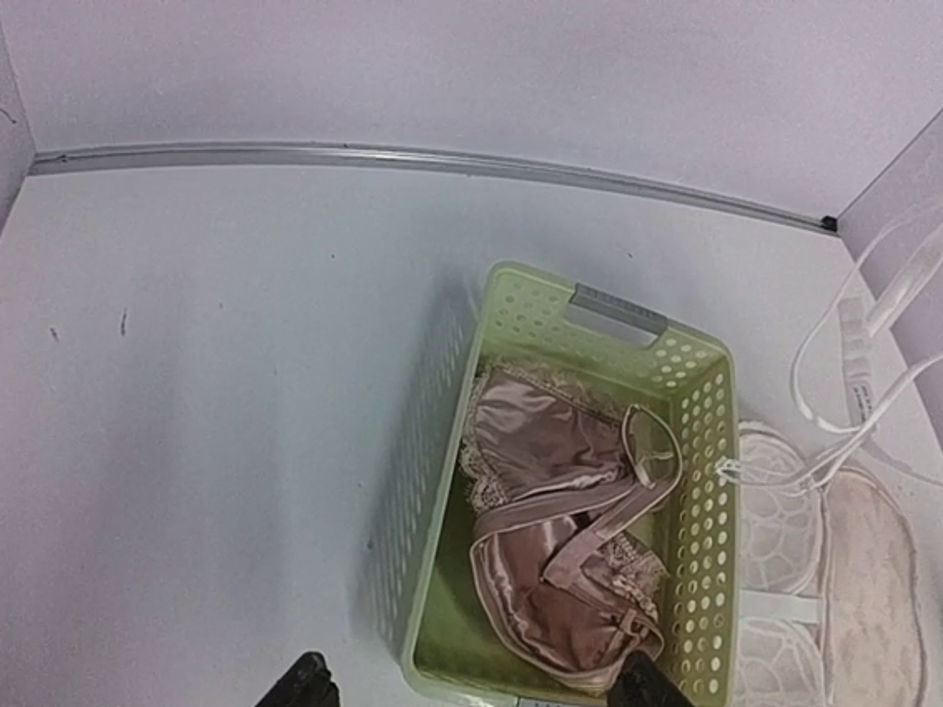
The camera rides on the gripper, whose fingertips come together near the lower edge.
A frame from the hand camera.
What's the horizontal offset of the basket located at column 453, row 657 from the tool tip in this view? [centimetres] Left by 1.7cm.
How far forward until the jaws are level with the basket located at column 453, row 657? [centimetres] Approximately 17.3cm.
